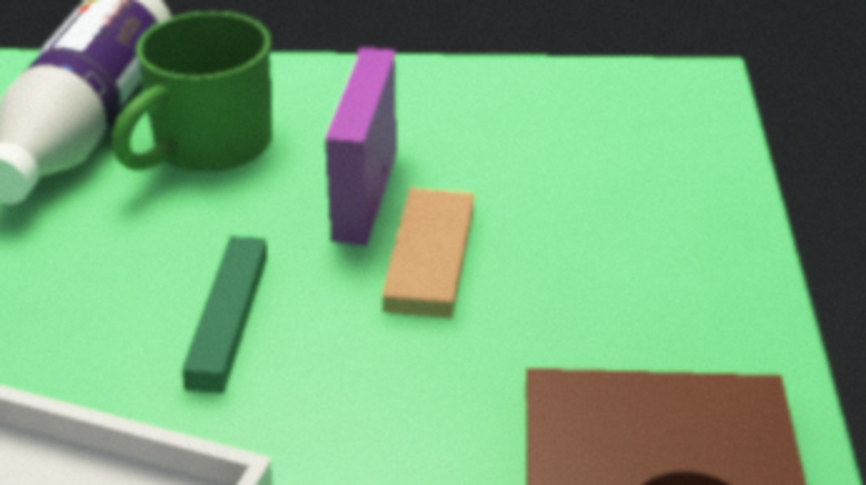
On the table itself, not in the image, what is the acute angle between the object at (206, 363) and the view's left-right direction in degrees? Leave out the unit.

84

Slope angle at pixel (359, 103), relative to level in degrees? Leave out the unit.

1

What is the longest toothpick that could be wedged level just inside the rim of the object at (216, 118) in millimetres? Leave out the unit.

69

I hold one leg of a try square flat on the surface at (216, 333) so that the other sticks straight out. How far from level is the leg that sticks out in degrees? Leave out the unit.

90

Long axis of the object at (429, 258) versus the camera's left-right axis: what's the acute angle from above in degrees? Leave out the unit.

82

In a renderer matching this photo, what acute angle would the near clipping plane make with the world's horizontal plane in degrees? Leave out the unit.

52

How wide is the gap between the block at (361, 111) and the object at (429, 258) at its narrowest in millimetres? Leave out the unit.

16

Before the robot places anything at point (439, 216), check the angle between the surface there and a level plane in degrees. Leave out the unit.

0

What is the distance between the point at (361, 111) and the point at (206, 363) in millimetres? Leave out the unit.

157

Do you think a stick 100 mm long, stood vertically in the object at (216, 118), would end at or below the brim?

No.

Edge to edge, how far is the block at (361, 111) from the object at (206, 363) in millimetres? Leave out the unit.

34

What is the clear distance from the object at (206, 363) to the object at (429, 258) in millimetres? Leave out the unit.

64

